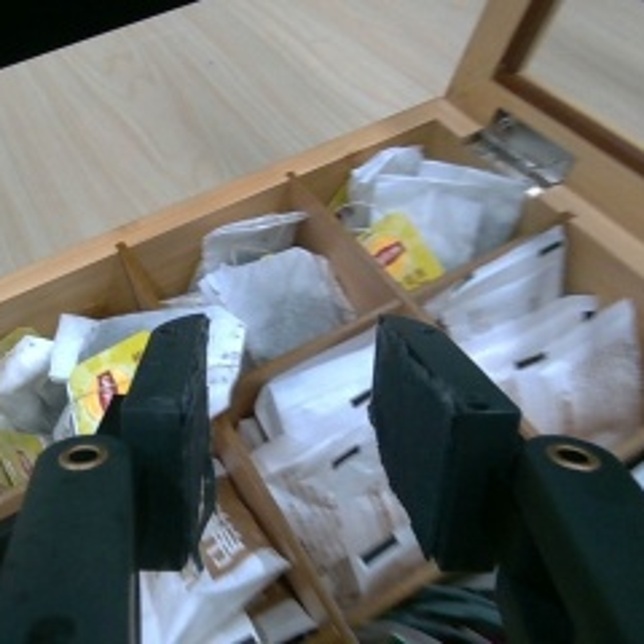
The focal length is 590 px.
viewer distance to the metal hinge at column 524, row 154: 21.7 centimetres.
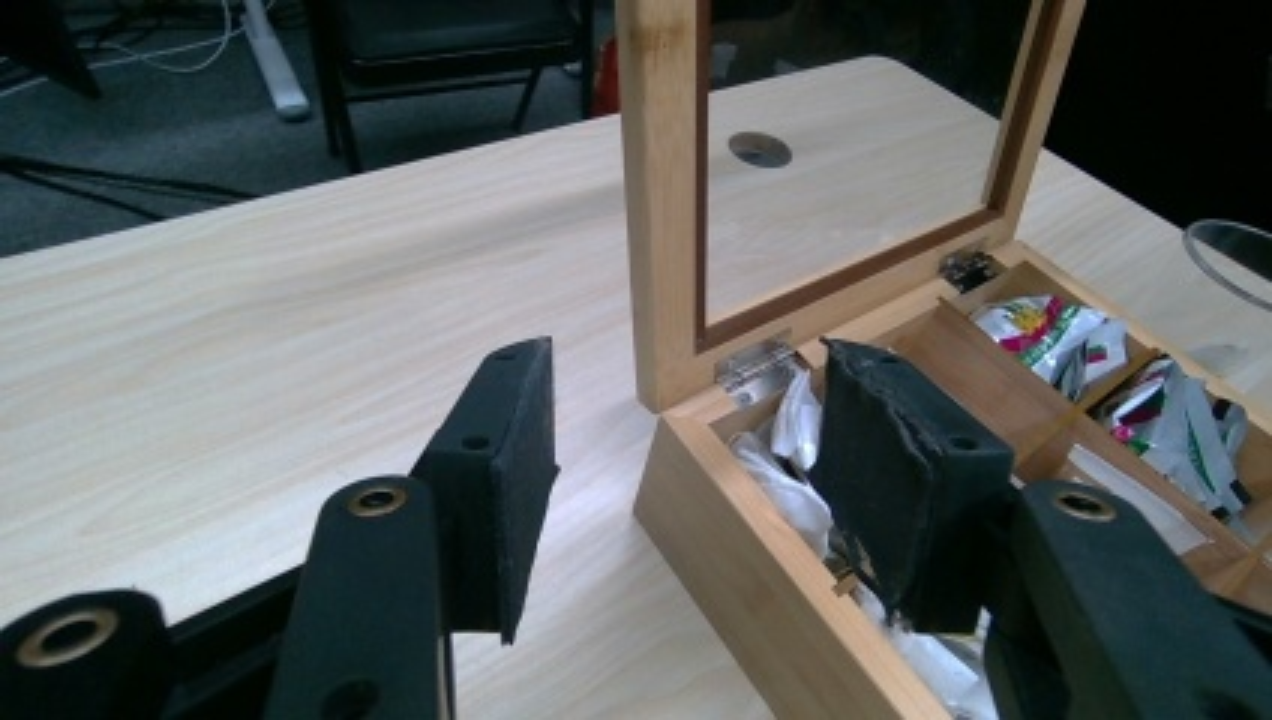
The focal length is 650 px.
viewer distance to the lid: 24.1 centimetres.
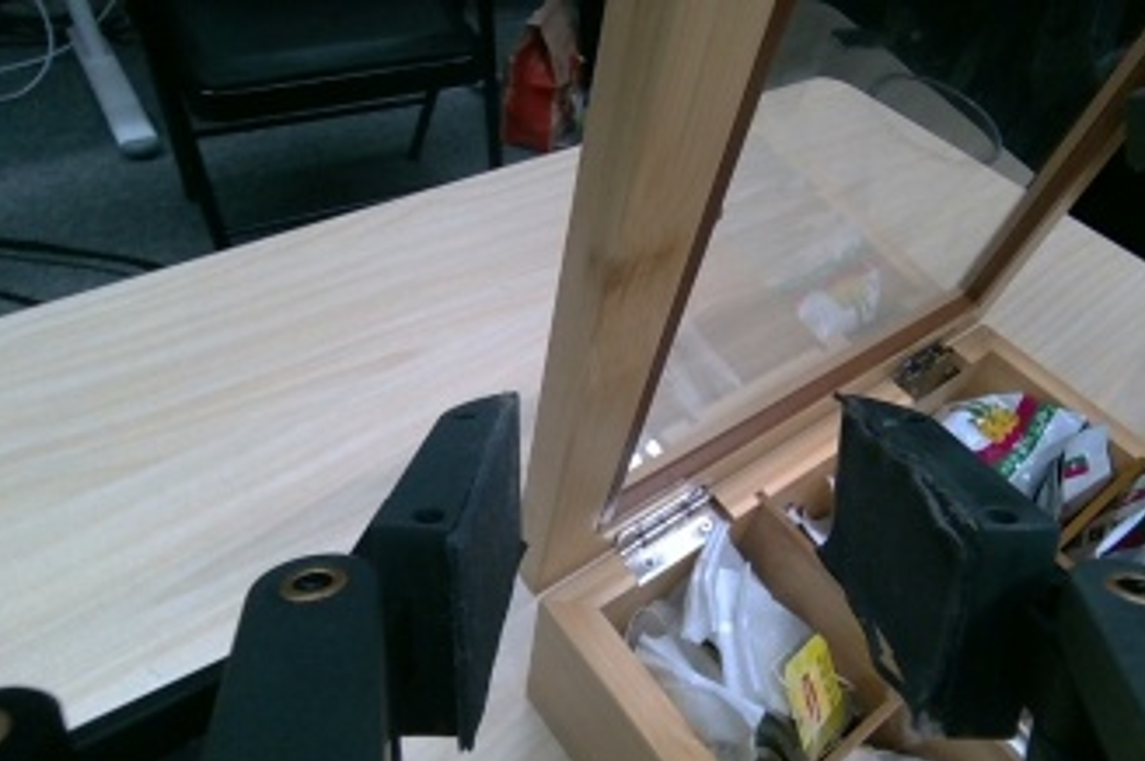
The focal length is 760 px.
viewer distance to the yellow tag: 22.0 centimetres.
